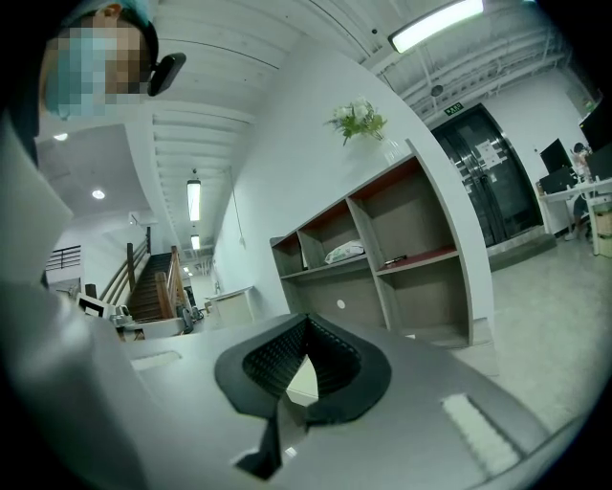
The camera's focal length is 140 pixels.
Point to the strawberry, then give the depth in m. I can't spot any strawberry.
